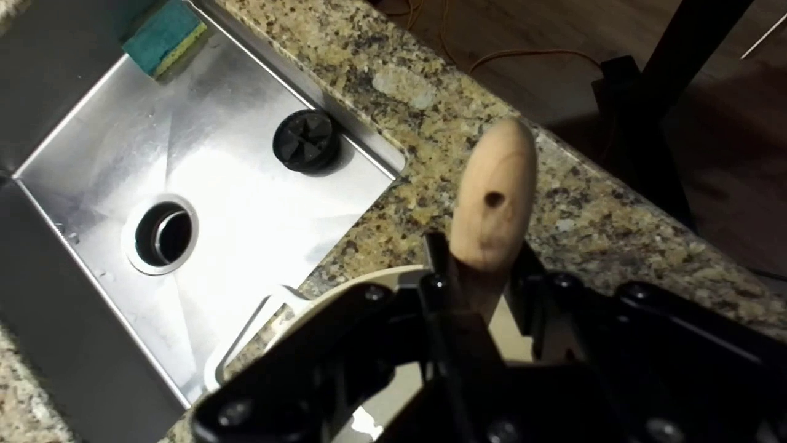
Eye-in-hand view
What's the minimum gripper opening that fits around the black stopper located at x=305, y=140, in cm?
8.7 cm, roughly.
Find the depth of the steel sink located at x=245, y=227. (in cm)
59.3 cm, roughly.
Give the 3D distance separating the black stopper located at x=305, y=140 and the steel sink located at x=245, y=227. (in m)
Straight line: 0.141 m.
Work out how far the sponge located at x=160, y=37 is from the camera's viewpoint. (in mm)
I'd estimate 652 mm.
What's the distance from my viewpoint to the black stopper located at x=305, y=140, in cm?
Depth: 56.7 cm.
